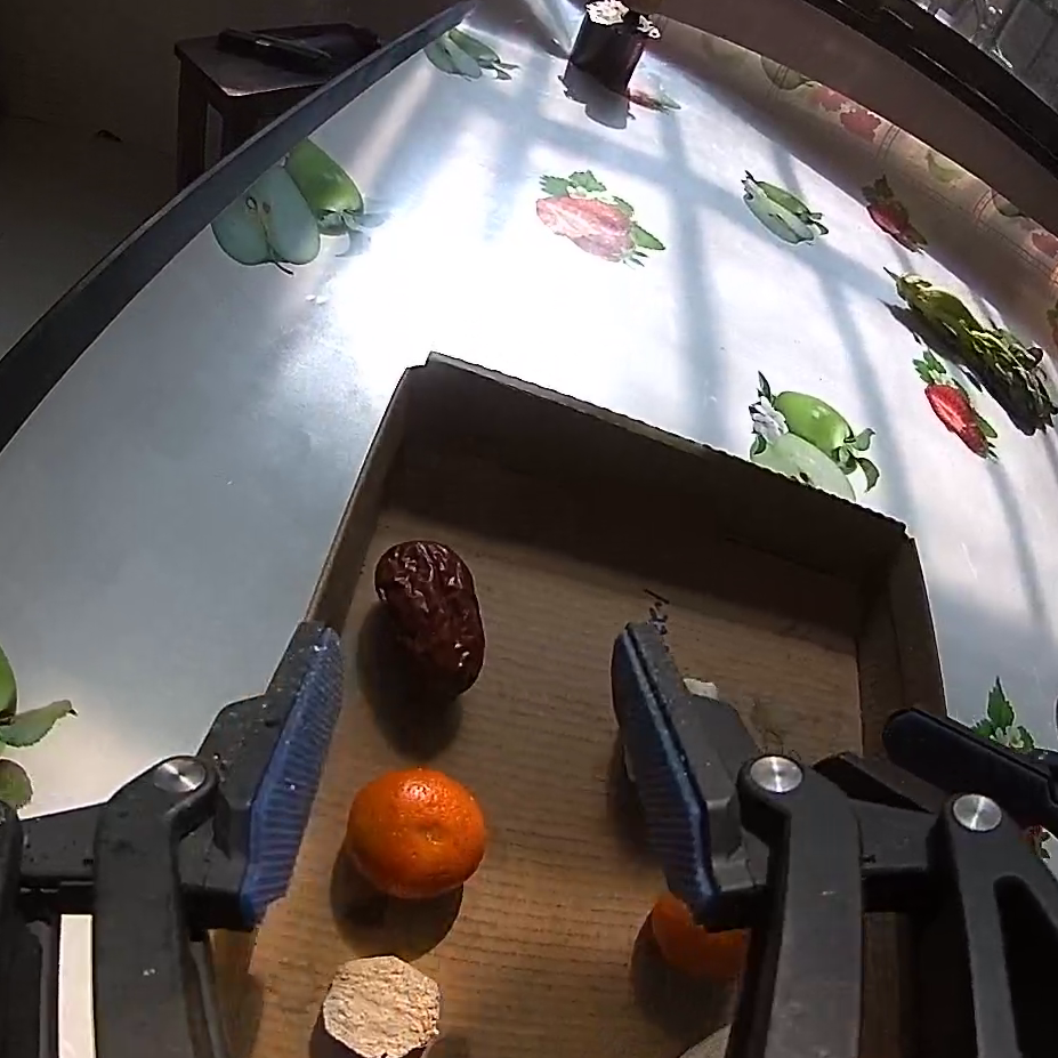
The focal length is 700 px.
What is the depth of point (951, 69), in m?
0.964
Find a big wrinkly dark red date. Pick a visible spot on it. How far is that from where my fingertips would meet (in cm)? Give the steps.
Where the fingertips would meet: pixel (477, 638), depth ~ 13.1 cm
Big wrinkly dark red date: pixel (421, 580), depth ~ 18.5 cm
Ahead = object depth - fingertip depth = 18.5 - 13.1 = 5.4 cm
Right of the fingertips ~ -1.5 cm
Down from the fingertips ~ -0.1 cm
Total distance = sqrt(ahead**2 + right**2 + down**2) = sqrt(5.4**2 + (-1.5)**2 + (-0.1)**2) = 5.6 cm
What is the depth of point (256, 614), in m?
0.192
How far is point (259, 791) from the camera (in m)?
0.076
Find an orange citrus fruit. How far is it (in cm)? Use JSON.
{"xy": [414, 837], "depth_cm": 14.2}
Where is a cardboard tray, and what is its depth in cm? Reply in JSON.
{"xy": [586, 523], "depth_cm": 23.9}
